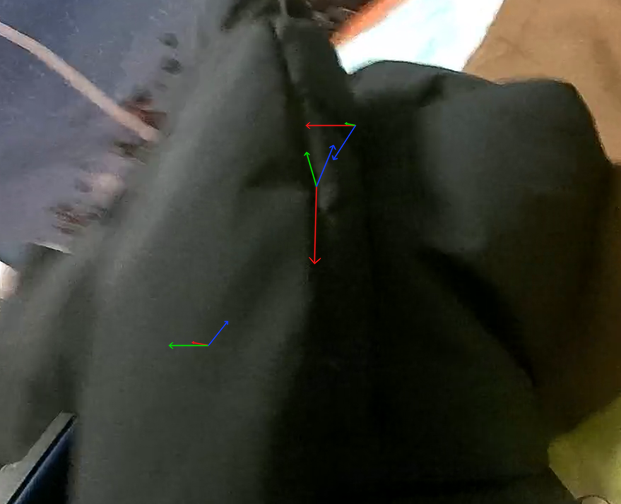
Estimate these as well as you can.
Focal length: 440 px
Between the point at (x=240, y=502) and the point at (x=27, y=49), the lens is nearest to the point at (x=240, y=502).
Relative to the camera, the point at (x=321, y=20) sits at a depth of 72.3 cm.
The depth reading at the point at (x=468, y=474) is 7.1 cm.
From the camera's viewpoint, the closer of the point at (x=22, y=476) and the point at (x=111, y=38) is the point at (x=22, y=476).
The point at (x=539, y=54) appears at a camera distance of 13.3 cm.
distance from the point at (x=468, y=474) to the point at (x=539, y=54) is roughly 14.2 cm
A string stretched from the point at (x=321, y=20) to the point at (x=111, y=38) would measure 39.8 cm.
